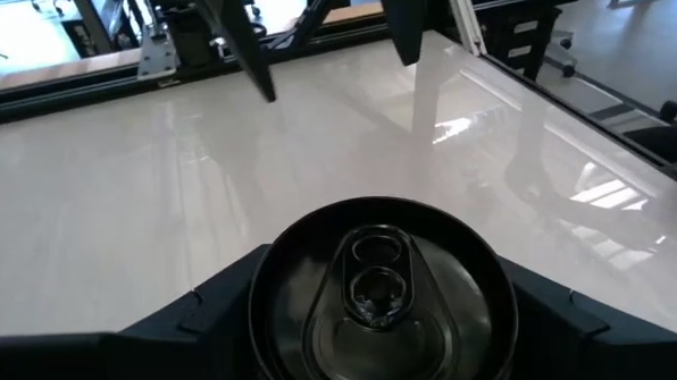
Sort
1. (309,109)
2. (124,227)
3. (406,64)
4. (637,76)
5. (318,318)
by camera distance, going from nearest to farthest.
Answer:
(318,318), (406,64), (124,227), (309,109), (637,76)

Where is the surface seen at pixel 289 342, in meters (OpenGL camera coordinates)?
(-0.010, -0.032, -0.076)

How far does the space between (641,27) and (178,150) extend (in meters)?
3.54

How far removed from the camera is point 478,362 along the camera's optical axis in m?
0.07

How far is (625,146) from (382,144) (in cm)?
23.4

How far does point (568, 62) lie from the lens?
7.604ft

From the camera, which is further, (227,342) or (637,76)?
(637,76)

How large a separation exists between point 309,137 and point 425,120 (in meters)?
0.13

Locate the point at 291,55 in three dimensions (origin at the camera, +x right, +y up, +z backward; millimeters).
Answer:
(-68, 195, -535)

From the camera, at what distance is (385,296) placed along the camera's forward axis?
0.249ft

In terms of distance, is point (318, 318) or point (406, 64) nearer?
point (318, 318)

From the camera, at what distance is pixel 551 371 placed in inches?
2.67

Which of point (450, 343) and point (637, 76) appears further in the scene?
point (637, 76)

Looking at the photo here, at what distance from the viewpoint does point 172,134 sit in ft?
1.37

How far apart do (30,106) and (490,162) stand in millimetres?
547

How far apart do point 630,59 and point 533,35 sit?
2.34 m

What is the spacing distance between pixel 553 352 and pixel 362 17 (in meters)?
0.61

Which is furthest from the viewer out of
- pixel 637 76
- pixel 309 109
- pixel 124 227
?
pixel 637 76

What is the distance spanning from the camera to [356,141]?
0.39m

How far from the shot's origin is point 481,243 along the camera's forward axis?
82 mm

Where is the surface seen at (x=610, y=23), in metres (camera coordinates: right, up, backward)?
(2.077, 1.276, -2.821)

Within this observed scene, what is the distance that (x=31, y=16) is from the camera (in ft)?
10.11

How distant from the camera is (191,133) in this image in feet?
1.36
